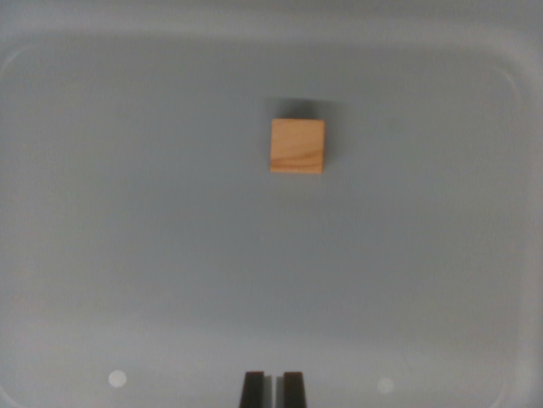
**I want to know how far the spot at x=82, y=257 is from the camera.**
482 mm

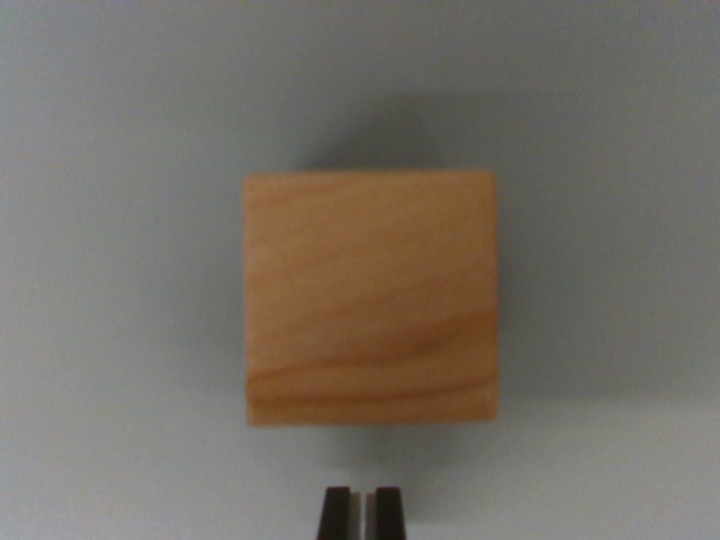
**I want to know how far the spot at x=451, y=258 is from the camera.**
116 mm

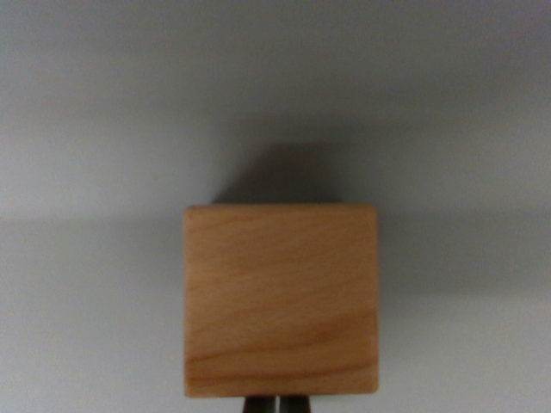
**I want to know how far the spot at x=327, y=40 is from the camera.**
155 mm

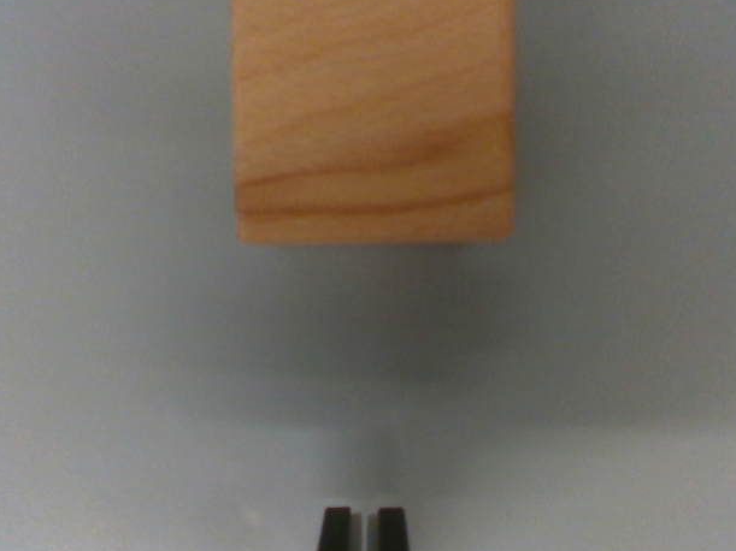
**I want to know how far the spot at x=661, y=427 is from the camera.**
160 mm

